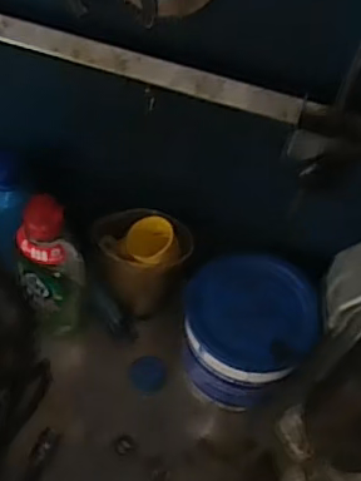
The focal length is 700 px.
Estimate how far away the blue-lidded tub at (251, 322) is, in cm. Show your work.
Edges: (245, 254), (245, 410)
True size ≈ 12.8 cm
Size in pixels = 410 - 254 = 156 px
Depth = focal length * true size / size in pixels = 700 * 12.8 / 156 = 57.4 cm
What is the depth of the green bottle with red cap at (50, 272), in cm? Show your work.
Edges: (27, 201), (75, 327)
True size ≈ 11.4 cm
Size in pixels = sqrt((75 - 27)^2 + (327 - 201)^2) = 135 px
Depth = focal length * true size / size in pixels = 700 * 11.4 / 135 = 59.1 cm
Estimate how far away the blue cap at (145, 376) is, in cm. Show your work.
Edges: (128, 374), (166, 374)
True size ≈ 3.4 cm
Size in pixels = 166 - 128 = 38 px
Depth = focal length * true size / size in pixels = 700 * 3.4 / 38 = 62.6 cm
